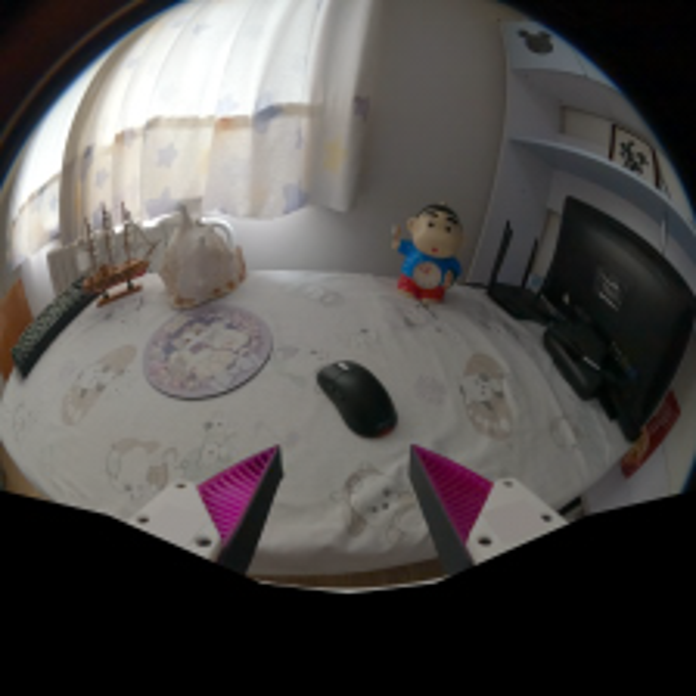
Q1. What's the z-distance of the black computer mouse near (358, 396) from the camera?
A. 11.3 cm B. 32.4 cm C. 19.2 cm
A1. B

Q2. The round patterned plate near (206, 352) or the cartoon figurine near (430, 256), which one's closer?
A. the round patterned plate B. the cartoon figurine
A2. A

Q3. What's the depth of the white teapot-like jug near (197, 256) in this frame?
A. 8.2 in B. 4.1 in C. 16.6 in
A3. C

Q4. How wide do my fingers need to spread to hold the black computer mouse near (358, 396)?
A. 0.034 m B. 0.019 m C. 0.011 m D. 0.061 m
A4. D

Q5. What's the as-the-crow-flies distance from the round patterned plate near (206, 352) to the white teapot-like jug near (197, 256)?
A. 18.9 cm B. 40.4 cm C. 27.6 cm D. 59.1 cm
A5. A

